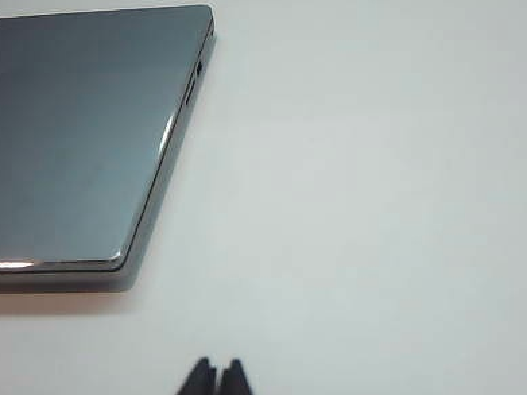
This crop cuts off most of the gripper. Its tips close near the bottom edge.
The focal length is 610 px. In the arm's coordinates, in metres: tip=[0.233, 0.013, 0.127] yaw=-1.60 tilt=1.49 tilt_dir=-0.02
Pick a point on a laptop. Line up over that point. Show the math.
Laptop: at (11, 142)
Going straight down, the gripper lands: below the image
Offset right in the image: about -0.146 m
Offset up in the image: about 0.204 m
Image right, in the arm's axes = (cos(yaw), sin(yaw)) = (cos(-1.60), sin(-1.60)) = (-0.029, -1.000)
Image up, in the arm's axes = (-sin(yaw), cos(yaw)) = (1.000, -0.029)
Move = offset right * image right + offset up * image up = -0.146 * (-0.029, -1.000) + 0.204 * (1.000, -0.029) = (0.208, 0.140) m
New position = tip + move = (0.233, 0.013) + (0.208, 0.140) = (0.441, 0.153) m
Distance to move = sqrt(0.208^2 + 0.140^2) = 0.251 m
Lined up before moving (within 0.02 m)? 0.251 >= 0.02, so no
